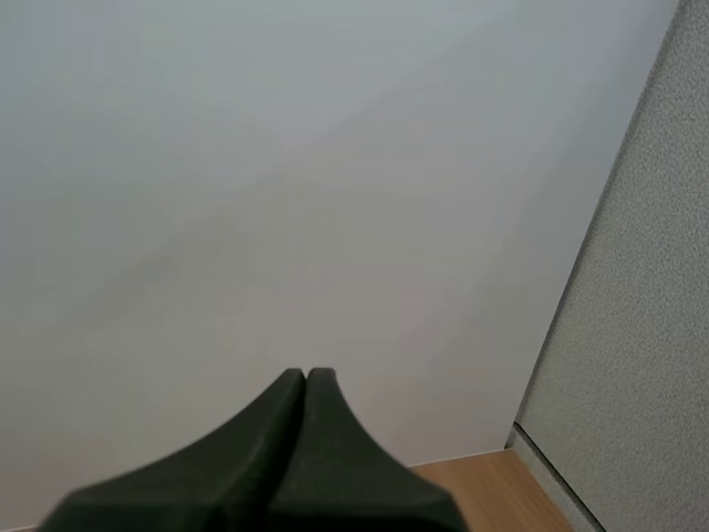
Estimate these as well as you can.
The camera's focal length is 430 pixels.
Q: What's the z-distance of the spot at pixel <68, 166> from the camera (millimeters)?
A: 297 mm
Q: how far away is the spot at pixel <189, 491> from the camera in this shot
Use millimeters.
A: 52 mm
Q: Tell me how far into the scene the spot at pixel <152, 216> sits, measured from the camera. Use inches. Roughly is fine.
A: 13 in
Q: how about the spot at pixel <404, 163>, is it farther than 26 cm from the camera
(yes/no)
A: Yes
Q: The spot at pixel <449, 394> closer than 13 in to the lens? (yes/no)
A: No
